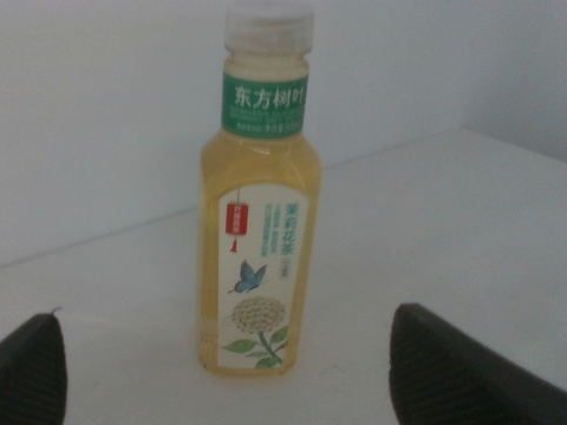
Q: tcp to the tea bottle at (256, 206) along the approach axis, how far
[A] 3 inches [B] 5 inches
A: [B] 5 inches
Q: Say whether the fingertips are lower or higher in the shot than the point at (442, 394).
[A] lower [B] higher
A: [B] higher
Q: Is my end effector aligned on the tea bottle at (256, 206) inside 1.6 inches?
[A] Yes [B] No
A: [A] Yes
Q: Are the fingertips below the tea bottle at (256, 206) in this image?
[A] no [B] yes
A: [B] yes
